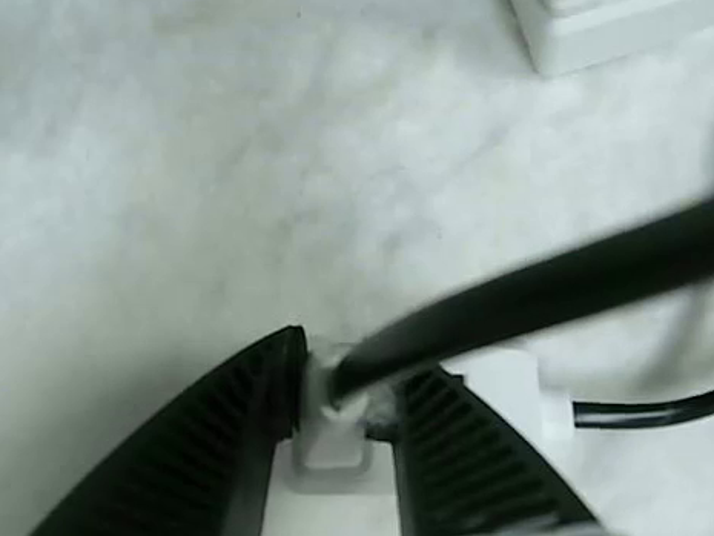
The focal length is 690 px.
Question: How far away from the viewer does the surface at (435, 20) sit?
A) 17cm
B) 9cm
Answer: A) 17cm

Question: Is the separation between the surface at (146, 261) and the camera under 30cm?
A) Yes
B) No
Answer: A) Yes

Question: Which is closer to the camera if you compare the surface at (625, 436) and the surface at (229, 429)?
A) the surface at (229, 429)
B) the surface at (625, 436)
Answer: A) the surface at (229, 429)

Question: How far is the surface at (501, 367) from me, looking through this camera?
A) 4cm
B) 8cm
C) 2cm
D) 14cm
Answer: D) 14cm

